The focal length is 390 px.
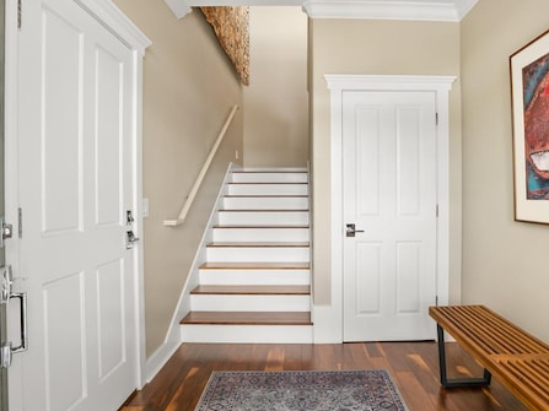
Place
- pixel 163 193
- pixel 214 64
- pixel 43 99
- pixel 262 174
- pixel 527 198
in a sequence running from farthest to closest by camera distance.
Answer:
pixel 262 174, pixel 214 64, pixel 163 193, pixel 527 198, pixel 43 99

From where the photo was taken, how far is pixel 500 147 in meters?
2.33

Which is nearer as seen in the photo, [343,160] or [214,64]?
[343,160]

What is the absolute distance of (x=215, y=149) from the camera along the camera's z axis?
4077 millimetres

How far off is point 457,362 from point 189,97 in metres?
2.90

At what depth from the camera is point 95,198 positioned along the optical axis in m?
2.00

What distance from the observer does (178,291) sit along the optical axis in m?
3.15

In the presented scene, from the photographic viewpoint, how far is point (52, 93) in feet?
5.50

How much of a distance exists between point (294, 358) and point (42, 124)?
2094 millimetres

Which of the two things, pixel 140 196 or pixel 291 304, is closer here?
pixel 140 196

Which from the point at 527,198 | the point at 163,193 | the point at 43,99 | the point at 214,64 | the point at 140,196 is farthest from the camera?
the point at 214,64

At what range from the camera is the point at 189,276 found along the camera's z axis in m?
3.38

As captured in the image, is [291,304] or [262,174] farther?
[262,174]

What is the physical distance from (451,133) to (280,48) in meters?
3.74

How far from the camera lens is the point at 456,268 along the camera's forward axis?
9.88 feet

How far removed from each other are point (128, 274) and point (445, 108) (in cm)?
252

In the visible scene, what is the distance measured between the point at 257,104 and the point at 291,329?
3854mm

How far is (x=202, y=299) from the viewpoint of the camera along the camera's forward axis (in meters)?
3.38

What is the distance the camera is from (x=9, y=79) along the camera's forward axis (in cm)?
144

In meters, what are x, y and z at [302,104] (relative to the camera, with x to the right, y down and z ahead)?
(0.44, -1.54, 5.92)

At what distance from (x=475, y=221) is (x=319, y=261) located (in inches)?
47.4

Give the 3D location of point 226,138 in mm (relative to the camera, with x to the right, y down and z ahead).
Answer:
(-574, -833, 4874)

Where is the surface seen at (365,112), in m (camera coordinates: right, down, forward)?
(0.72, -0.73, 3.00)
